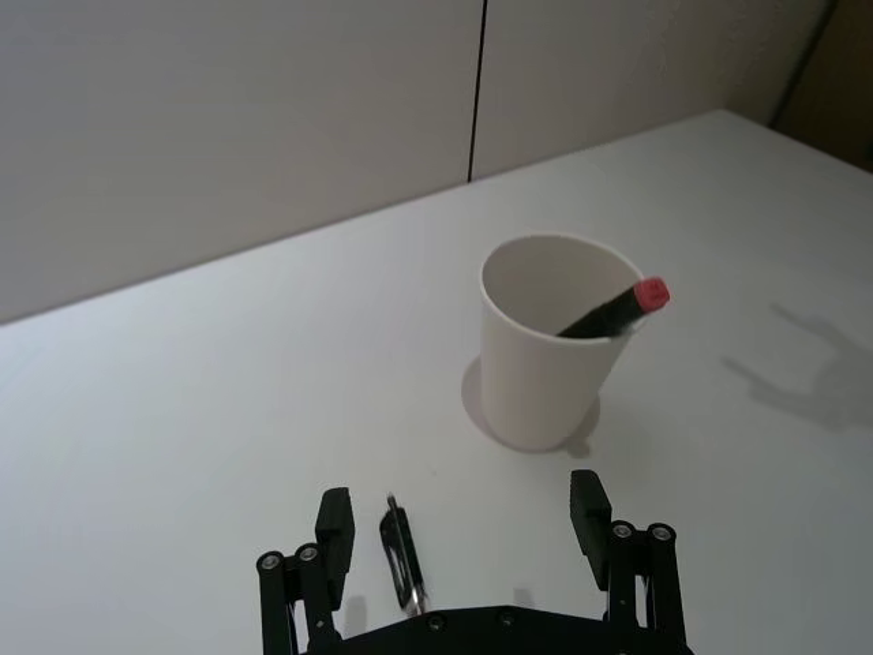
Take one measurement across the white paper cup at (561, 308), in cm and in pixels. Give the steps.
Physical size ≈ 12.2 cm
Opposite edges: (561, 235), (561, 442)
Size in the image = 442 − 235 = 207 px
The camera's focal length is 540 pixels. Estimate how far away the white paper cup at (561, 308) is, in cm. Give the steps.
Distance = focal length × physical size / size in the image = 540 × 12.2 / 207 = 31.8 cm
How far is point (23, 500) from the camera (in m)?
0.288
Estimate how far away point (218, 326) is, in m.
0.392
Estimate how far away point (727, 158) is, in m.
0.643
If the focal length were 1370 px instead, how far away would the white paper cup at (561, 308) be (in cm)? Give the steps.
Distance = focal length × physical size / size in the image = 1370 × 12.2 / 207 = 80.7 cm
